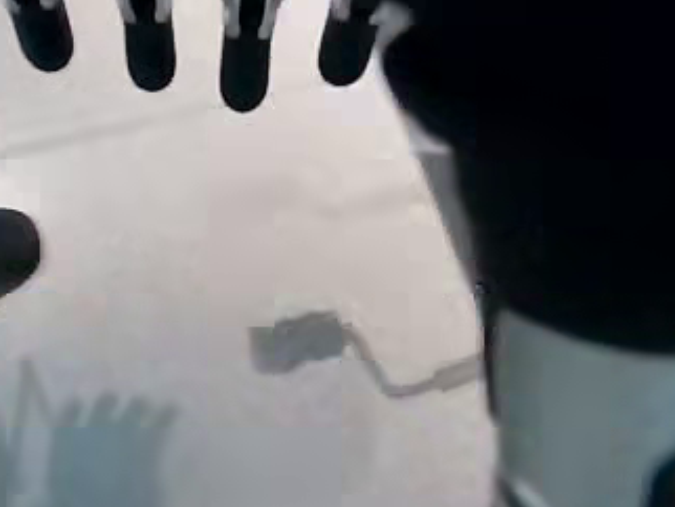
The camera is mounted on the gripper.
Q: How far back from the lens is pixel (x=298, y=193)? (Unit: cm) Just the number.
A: 68
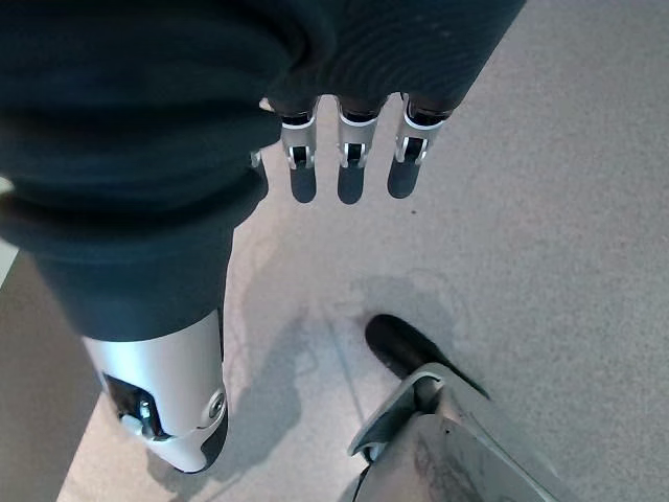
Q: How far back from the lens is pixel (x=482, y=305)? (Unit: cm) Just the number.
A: 49
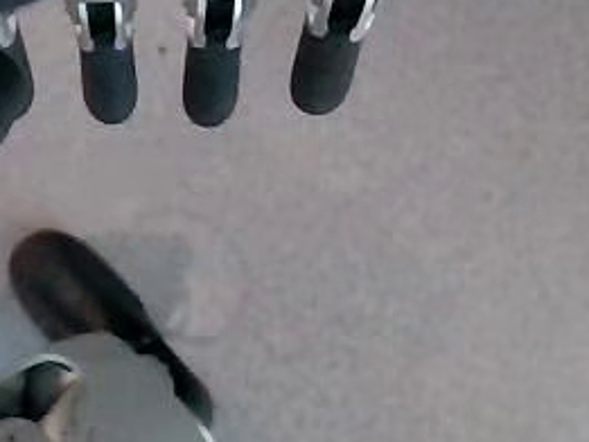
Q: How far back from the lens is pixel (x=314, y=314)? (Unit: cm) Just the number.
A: 57
